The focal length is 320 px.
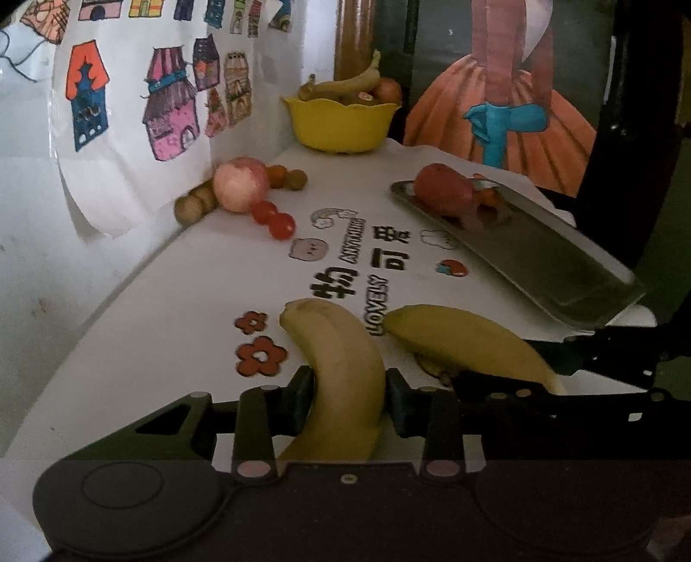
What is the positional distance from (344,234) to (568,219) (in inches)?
14.28

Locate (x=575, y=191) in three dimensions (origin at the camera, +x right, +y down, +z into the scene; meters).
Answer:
(0.743, -0.350, 0.824)

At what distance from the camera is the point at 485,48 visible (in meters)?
0.622

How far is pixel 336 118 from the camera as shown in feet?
1.514

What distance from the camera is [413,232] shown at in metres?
0.324

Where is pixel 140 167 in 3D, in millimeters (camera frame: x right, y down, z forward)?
(-175, -110, 214)

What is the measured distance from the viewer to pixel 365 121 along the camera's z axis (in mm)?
472

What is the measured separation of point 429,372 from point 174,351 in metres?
0.158

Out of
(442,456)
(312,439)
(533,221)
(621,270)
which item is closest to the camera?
(442,456)

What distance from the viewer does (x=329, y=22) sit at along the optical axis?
49.8 centimetres

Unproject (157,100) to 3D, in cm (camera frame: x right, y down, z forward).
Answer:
(-16.9, -17.5, 21.0)

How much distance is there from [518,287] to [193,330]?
252 mm

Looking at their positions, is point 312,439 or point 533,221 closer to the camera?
point 312,439

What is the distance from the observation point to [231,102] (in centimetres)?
32.8

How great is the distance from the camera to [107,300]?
0.689 feet

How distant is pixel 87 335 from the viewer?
6.95 inches

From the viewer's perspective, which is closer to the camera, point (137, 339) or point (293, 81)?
point (137, 339)

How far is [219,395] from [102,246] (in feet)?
0.522

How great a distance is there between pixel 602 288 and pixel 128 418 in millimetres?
420

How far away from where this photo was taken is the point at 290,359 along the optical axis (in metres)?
0.187

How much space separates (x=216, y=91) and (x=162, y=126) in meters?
0.100

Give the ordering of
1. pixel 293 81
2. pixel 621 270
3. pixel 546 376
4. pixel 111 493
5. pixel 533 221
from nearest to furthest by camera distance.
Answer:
pixel 111 493 < pixel 546 376 < pixel 621 270 < pixel 533 221 < pixel 293 81

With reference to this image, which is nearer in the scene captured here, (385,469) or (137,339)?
(385,469)
